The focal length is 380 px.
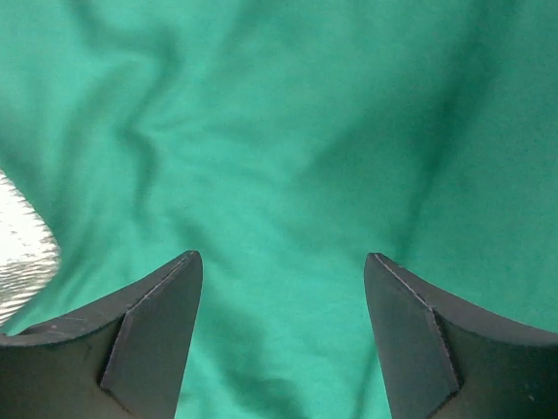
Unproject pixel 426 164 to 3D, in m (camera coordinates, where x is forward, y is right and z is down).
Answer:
(0.198, 0.077, -0.023)

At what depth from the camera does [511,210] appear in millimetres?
194

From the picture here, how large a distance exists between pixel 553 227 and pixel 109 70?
261 millimetres

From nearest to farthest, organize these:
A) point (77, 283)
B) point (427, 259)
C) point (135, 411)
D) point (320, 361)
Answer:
point (135, 411) → point (427, 259) → point (320, 361) → point (77, 283)

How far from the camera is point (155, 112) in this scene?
0.227 metres

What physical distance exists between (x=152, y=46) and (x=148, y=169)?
72 millimetres

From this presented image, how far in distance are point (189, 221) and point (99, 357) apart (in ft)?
0.564

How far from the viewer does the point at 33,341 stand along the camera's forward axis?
61 mm

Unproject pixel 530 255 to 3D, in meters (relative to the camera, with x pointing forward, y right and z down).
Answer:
(0.197, 0.132, 0.024)

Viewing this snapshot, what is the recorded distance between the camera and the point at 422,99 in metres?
0.190

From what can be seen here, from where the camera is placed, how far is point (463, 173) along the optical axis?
0.640 feet

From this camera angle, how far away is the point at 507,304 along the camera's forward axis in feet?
0.680

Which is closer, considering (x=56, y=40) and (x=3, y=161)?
(x=56, y=40)

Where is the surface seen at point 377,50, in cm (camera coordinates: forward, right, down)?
(18.9, 4.9, -8.0)

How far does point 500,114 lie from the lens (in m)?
0.184

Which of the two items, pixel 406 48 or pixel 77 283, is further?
pixel 77 283

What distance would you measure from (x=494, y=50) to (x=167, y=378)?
0.194 metres

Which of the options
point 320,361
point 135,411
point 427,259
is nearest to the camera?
point 135,411

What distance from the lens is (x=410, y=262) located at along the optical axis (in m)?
0.214

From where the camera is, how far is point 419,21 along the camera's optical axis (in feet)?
0.596

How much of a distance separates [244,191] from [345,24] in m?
0.105

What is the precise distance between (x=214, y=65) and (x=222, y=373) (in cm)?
20.2

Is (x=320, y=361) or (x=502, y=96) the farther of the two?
(x=320, y=361)
